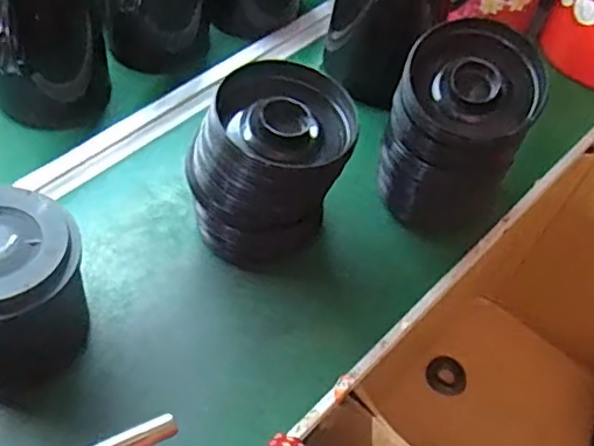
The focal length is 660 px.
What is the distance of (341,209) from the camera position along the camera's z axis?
0.711 metres

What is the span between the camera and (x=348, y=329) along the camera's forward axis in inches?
24.22

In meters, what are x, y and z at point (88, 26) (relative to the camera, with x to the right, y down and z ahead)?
(-0.221, -0.208, 0.693)

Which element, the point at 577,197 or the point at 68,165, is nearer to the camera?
the point at 68,165

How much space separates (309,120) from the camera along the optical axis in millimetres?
568

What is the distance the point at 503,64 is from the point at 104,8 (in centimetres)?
41.4

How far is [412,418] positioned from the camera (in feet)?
3.181

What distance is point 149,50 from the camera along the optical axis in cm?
75.1

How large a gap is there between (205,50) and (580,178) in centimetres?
50.8

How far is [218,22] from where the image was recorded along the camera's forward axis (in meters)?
0.820

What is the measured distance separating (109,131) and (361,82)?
0.961 feet

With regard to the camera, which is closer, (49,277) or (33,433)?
(49,277)

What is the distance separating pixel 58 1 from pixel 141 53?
0.369 feet

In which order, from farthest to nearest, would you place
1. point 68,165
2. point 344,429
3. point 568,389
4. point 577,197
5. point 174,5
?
1. point 568,389
2. point 577,197
3. point 174,5
4. point 68,165
5. point 344,429

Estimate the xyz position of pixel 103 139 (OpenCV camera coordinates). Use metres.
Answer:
(-0.210, -0.091, 0.710)

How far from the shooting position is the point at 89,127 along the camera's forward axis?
29.30 inches

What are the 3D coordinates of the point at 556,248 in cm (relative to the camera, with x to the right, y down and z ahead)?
(37.1, 3.6, 97.2)

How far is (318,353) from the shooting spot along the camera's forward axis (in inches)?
23.50

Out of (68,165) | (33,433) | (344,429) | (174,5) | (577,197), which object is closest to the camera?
(33,433)

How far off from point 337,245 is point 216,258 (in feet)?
0.408

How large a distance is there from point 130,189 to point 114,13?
19.8cm

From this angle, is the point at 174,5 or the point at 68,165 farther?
the point at 174,5

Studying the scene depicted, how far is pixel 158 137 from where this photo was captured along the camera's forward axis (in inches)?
28.63
